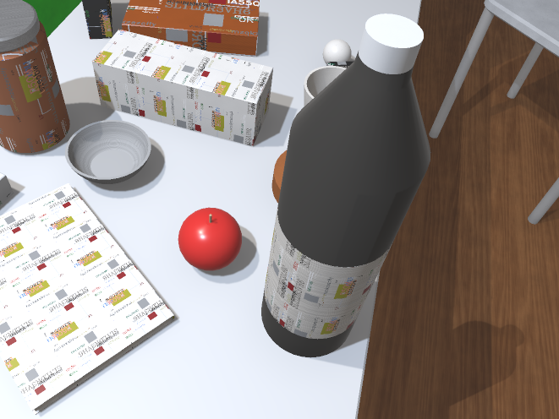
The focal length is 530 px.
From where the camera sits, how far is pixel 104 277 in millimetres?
502

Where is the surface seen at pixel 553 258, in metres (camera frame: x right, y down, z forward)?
(0.710, 0.128, 1.396)

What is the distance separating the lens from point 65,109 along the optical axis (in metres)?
0.606

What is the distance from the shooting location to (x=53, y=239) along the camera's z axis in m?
0.521

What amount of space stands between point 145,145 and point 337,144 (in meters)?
0.352

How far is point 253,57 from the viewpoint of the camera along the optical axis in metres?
0.750

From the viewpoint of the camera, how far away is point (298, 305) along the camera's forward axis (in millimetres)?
418

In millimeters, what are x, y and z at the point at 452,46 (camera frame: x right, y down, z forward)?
(635, -600, 1954)

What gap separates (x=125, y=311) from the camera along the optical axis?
48.3 cm

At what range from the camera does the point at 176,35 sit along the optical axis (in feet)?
2.377

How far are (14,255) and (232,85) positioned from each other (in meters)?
0.287

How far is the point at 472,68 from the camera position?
1.881 metres

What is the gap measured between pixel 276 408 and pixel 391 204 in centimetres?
23.1

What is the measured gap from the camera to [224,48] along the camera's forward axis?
740 mm

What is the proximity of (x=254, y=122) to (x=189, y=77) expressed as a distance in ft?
0.294

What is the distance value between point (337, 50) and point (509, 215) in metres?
0.960

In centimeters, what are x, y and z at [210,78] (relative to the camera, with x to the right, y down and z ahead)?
(-7.8, -15.0, 60.7)
